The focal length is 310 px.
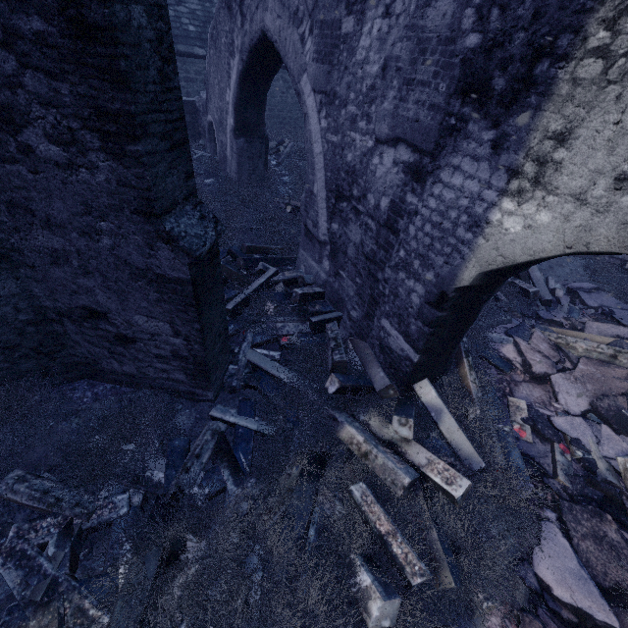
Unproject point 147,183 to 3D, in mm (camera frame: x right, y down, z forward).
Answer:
(-1201, -946, 2268)

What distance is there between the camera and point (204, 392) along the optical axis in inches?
150

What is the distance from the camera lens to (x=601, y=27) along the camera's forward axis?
1.74 m

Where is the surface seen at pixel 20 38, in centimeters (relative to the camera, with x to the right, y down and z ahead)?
(-171, -160, 183)

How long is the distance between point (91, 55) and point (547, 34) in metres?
2.75

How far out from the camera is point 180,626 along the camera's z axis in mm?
2354

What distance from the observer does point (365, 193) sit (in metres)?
3.90

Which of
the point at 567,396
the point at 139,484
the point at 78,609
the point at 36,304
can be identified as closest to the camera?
the point at 78,609

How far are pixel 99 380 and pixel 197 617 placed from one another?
287 cm

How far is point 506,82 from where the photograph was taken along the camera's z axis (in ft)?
7.20

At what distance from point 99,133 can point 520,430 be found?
212 inches

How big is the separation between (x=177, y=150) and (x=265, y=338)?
2.93 m

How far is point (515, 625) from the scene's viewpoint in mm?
2676

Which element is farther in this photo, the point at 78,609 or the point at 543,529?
the point at 543,529

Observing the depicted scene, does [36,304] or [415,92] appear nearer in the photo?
[415,92]

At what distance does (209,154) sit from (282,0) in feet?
25.0

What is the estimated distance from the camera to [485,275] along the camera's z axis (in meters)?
2.79

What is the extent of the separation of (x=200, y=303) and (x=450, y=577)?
10.7 feet

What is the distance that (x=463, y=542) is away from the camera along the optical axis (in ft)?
9.88

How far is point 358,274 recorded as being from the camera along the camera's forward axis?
4.47 metres

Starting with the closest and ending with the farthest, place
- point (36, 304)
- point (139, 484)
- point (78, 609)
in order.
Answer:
point (78, 609) → point (139, 484) → point (36, 304)

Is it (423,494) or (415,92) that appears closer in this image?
(415,92)

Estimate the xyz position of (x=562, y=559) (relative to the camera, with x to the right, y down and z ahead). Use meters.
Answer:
(2.42, 2.39, 3.06)
